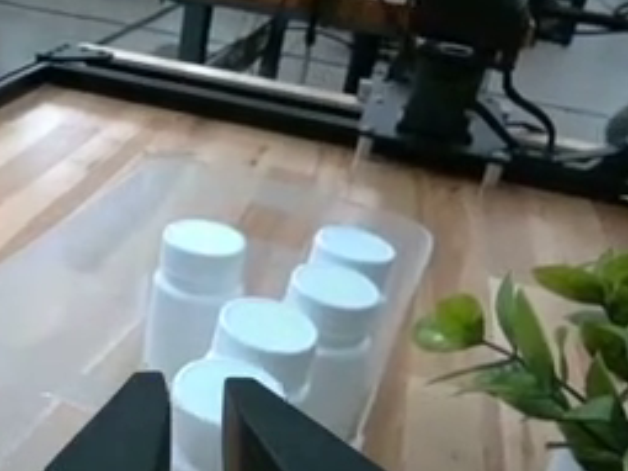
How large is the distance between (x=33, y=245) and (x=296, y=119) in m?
0.367

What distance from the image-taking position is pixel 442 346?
264mm

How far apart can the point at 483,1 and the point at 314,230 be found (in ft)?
0.856

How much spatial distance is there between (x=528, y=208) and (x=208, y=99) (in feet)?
0.960

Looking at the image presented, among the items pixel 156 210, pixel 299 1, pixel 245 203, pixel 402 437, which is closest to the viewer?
pixel 402 437

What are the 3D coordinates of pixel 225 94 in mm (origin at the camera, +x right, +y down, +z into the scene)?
(-85, -132, 761)

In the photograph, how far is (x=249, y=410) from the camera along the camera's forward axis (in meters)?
0.093

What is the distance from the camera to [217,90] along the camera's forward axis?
800 mm

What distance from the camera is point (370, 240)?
374 millimetres

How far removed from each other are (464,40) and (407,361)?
1.164 feet

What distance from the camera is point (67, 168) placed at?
577 millimetres

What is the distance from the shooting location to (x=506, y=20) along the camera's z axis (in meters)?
0.691

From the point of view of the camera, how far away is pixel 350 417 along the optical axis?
341mm

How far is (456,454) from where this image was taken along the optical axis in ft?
1.214

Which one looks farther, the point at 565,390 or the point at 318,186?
the point at 318,186

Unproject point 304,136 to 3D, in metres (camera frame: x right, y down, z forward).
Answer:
(-0.012, -0.089, 0.749)

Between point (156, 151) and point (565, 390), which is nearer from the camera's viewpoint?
point (565, 390)

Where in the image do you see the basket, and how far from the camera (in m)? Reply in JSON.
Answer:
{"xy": [75, 334], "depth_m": 0.384}
